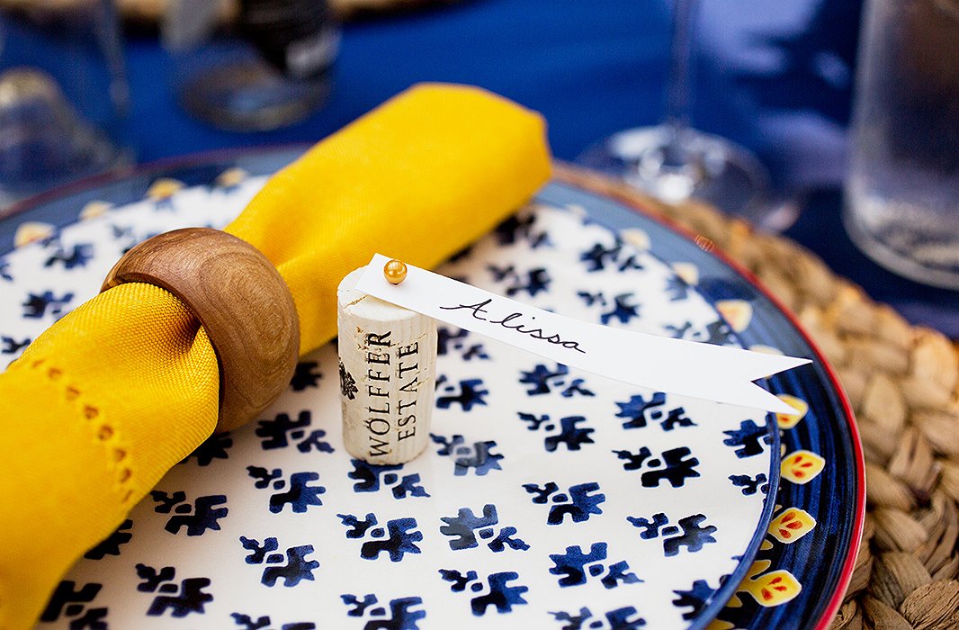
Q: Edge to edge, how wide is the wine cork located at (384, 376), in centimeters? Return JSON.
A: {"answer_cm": 2.1}
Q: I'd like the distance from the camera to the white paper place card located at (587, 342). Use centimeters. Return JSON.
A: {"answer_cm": 35.0}
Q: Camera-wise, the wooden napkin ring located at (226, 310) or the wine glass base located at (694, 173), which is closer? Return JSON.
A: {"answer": "wooden napkin ring"}
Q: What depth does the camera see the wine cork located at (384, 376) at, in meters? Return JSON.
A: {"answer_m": 0.348}
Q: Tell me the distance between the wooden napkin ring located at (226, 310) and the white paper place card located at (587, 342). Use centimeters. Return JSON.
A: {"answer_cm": 8.0}
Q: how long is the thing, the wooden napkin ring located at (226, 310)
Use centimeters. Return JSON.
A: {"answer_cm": 4.4}
